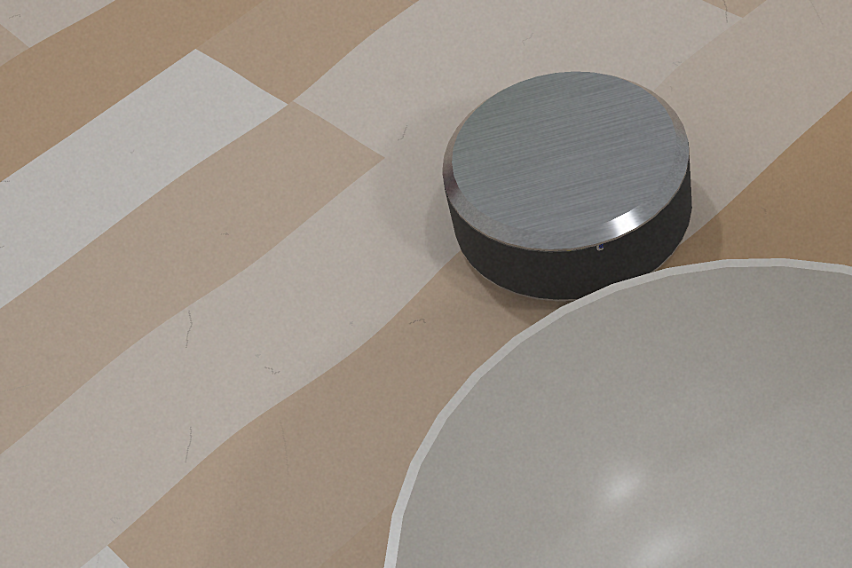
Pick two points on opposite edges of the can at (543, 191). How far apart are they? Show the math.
Actual span ≈ 8.3 cm
Endpoints: (450, 213), (688, 157)
Span in the image = √((688 - 450)² + (213 - 157)²) = 244 px
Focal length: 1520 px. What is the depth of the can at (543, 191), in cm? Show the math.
Distance = focal length · actual span / span in the image = 1520 · 8.3 / 244 = 51.7 cm
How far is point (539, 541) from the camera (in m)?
0.439
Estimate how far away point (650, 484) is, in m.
0.452
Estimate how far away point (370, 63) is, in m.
0.618
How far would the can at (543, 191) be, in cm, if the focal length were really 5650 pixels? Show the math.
Distance = focal length · actual span / span in the image = 5650 · 8.3 / 244 = 192.2 cm
